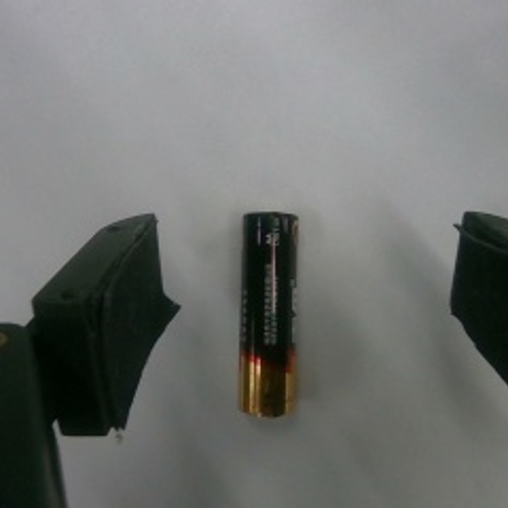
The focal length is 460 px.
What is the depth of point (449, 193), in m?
0.119
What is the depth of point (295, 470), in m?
0.121
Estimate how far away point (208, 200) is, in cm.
12.5
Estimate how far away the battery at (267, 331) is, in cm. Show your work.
Physical size: about 4.9 cm
Endpoints: (267, 416), (269, 212)
Size in pixels = sqrt((269 - 267)^2 + (416 - 212)^2) = 204 px
Distance = focal length * physical size / size in pixels = 460 * 4.9 / 204 = 11.0 cm
